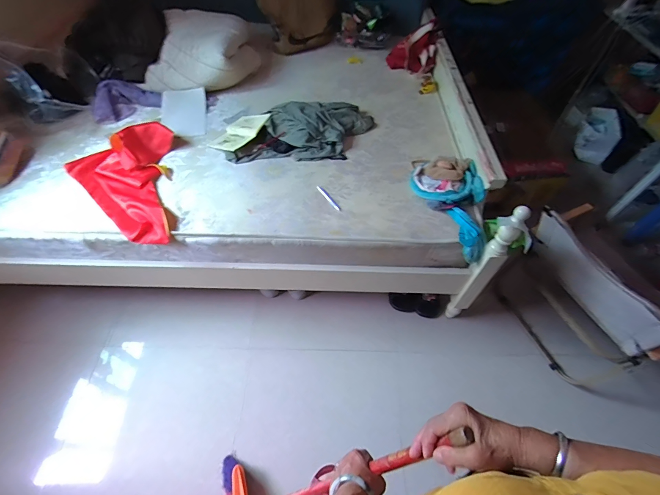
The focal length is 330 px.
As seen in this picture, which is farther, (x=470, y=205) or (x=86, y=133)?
(x=86, y=133)

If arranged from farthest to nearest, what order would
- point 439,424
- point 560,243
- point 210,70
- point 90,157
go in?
point 210,70 → point 90,157 → point 560,243 → point 439,424

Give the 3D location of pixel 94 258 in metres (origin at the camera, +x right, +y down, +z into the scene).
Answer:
(-0.851, 0.041, 1.194)

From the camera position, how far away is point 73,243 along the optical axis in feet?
3.59

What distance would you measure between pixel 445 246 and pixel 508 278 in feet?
1.70

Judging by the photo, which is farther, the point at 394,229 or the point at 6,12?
the point at 6,12

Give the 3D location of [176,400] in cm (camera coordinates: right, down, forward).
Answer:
(-60.8, 60.8, 130.9)

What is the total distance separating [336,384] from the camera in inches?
55.40

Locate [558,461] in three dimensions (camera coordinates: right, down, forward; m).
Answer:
(0.261, 0.244, 0.378)

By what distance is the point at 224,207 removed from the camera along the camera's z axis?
3.842 ft

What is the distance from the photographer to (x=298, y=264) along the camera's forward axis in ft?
3.99

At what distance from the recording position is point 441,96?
1479 mm

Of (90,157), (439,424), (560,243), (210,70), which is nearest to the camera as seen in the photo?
(439,424)

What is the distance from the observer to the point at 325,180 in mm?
1259

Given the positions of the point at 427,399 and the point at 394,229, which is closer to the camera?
the point at 394,229

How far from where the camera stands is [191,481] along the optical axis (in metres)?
1.20

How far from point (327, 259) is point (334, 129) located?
54.4cm

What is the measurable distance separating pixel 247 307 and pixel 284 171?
63.5cm

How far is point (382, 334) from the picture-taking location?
1441mm

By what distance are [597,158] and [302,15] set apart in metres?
1.77

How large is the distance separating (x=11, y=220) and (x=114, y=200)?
319 mm

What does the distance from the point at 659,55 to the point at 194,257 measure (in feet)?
5.50

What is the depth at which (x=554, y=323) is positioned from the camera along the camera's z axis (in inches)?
53.22
